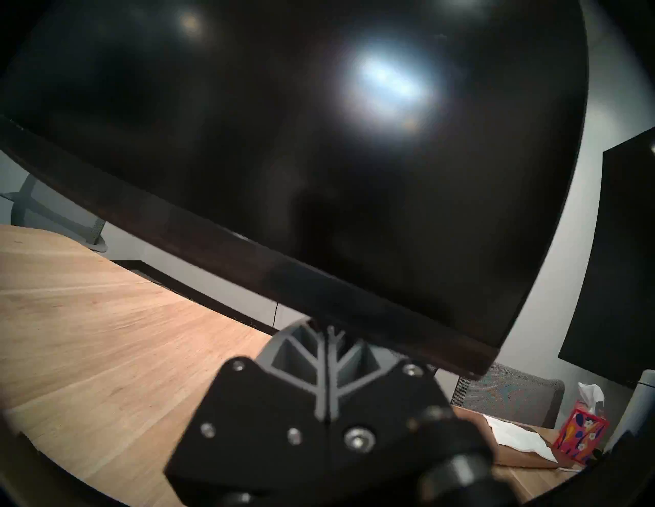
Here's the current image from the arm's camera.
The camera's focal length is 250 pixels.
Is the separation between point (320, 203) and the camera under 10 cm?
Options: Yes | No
Yes

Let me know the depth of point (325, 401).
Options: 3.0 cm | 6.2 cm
6.2 cm

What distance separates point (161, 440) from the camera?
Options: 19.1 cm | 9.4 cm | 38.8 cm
19.1 cm

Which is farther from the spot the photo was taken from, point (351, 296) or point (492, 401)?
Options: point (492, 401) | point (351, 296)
point (492, 401)

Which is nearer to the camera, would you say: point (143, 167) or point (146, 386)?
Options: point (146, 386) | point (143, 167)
point (143, 167)

